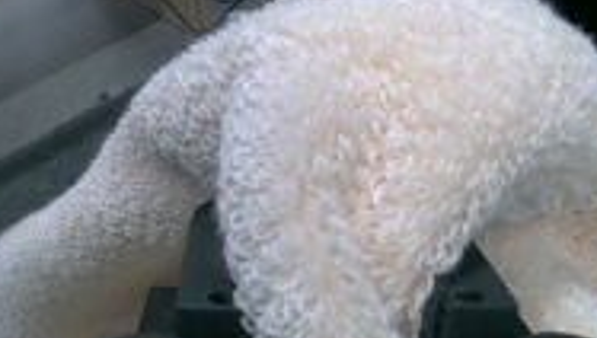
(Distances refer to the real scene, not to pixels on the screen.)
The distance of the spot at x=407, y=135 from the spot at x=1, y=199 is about 1.51 m.
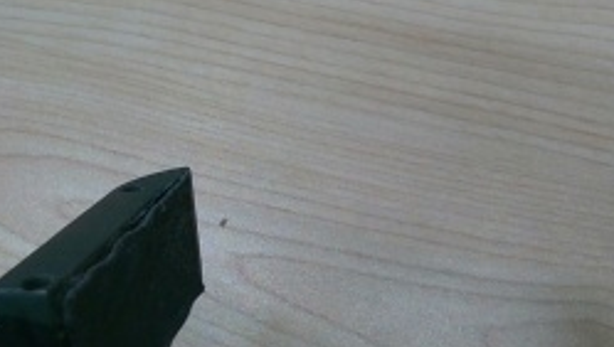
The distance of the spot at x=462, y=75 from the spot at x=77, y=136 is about 0.11 m.
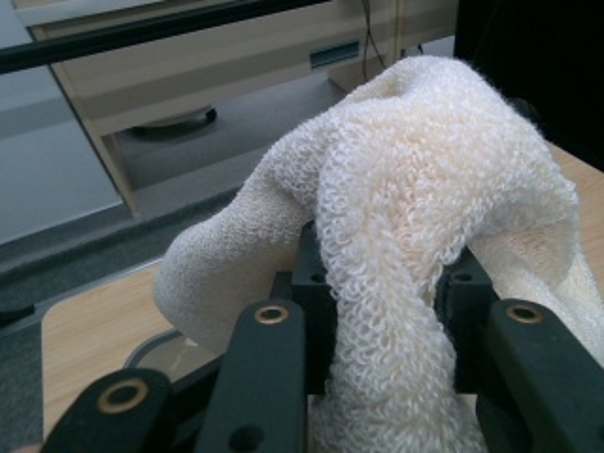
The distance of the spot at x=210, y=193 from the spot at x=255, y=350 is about 1.61 m.
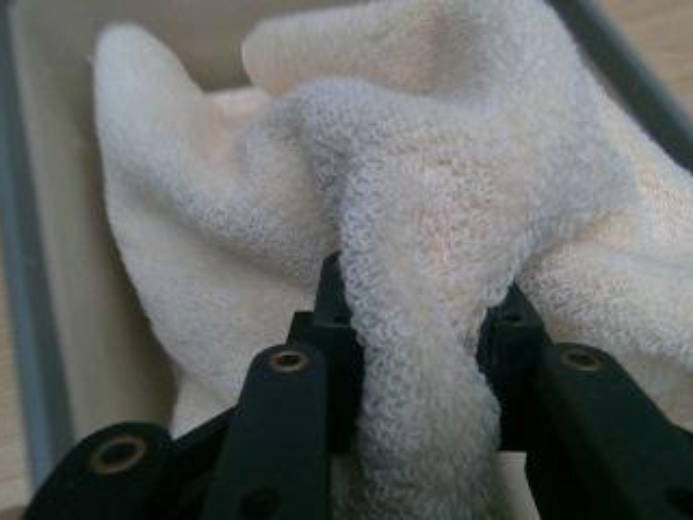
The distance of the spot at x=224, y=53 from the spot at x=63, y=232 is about 0.13 m.
